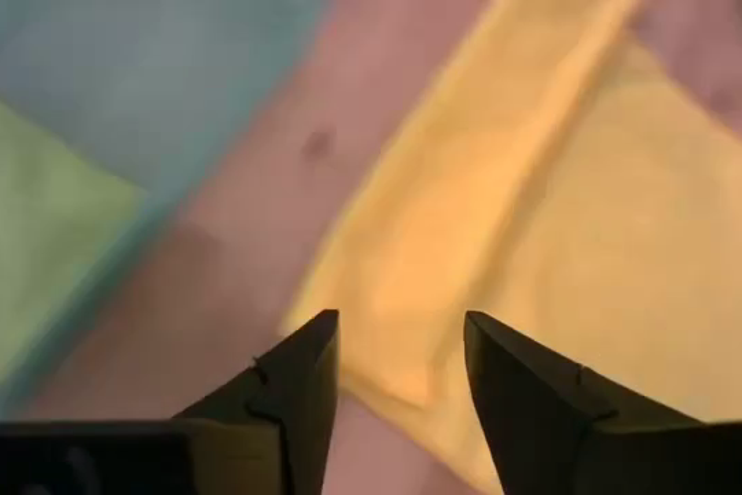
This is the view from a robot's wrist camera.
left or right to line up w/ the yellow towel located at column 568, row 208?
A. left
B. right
B.
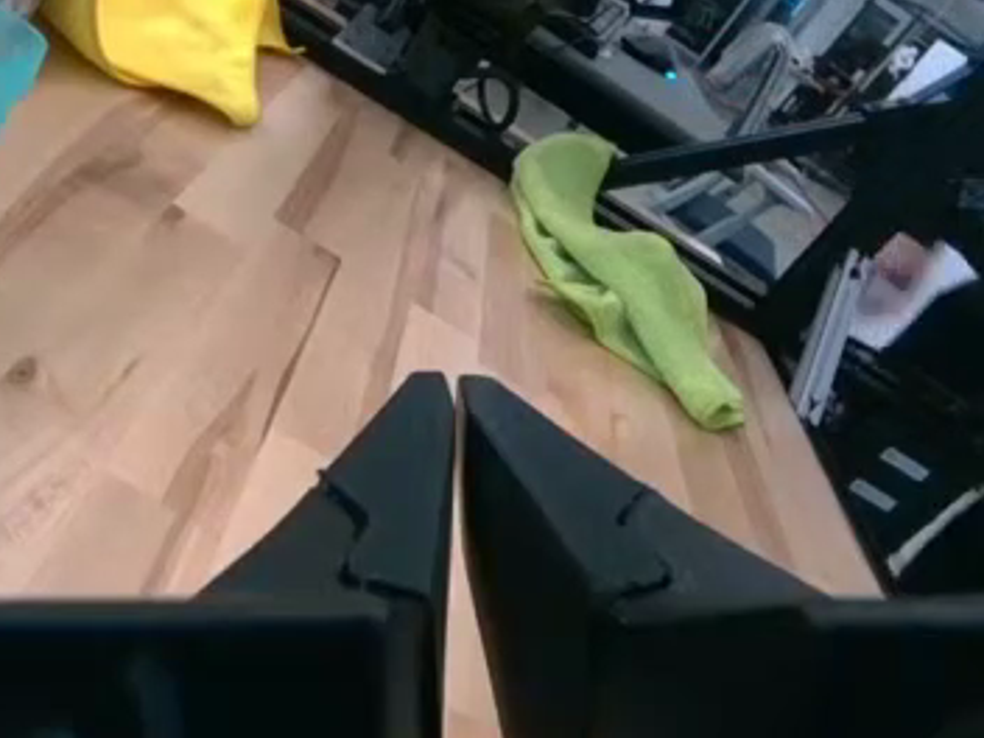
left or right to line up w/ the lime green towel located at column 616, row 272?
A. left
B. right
B.
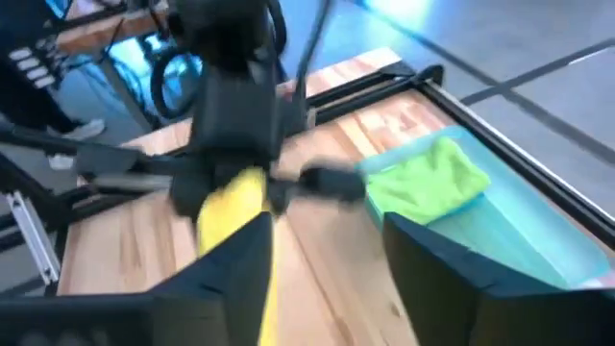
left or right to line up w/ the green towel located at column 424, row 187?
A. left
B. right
B.
